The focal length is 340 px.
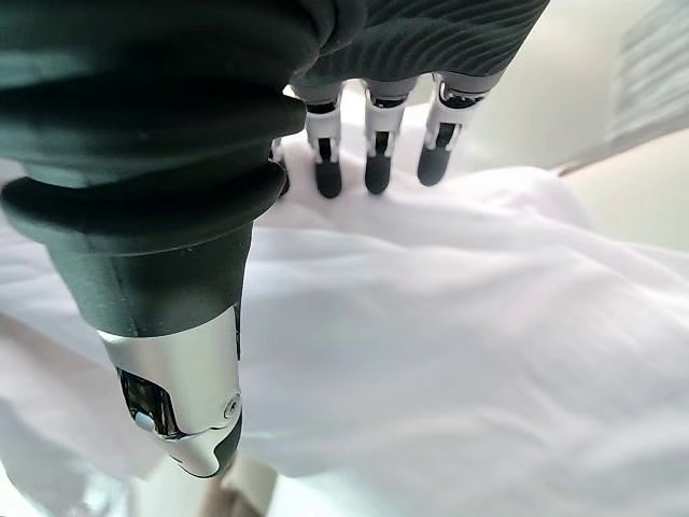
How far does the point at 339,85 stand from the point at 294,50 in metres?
0.078

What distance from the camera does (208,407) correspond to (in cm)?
8.4

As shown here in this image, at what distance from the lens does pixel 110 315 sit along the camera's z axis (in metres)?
0.063

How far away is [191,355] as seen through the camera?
7.2 centimetres

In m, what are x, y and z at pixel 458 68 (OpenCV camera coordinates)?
(0.031, -0.051, 0.083)

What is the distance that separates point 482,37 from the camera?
7.2 cm

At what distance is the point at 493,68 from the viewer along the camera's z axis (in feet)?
0.324

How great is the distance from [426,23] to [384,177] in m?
0.115

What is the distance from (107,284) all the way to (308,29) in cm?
5.4

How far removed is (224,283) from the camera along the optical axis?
2.62 inches

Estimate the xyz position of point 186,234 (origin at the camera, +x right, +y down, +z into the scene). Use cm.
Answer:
(-2.2, -0.6, 5.2)

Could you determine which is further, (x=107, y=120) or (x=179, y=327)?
(x=179, y=327)

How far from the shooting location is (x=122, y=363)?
72mm

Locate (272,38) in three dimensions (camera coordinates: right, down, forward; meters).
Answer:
(-0.008, -0.033, 0.047)

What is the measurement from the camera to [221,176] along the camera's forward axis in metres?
0.054

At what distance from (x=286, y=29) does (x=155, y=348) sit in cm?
6.1

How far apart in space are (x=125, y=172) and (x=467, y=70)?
0.277ft

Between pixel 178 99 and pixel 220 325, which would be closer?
pixel 178 99

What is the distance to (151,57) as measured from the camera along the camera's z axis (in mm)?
40

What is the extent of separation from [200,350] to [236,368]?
18mm

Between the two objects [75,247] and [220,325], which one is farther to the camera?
[220,325]
